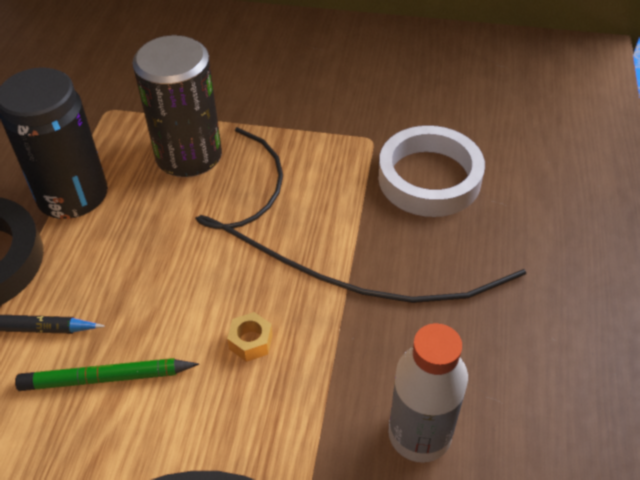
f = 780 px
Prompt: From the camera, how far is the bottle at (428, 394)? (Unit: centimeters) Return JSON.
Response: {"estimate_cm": 49.7}

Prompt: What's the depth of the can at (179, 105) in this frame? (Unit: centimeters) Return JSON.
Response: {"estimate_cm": 67.9}

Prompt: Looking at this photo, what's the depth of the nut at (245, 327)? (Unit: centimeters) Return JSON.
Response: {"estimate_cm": 63.1}

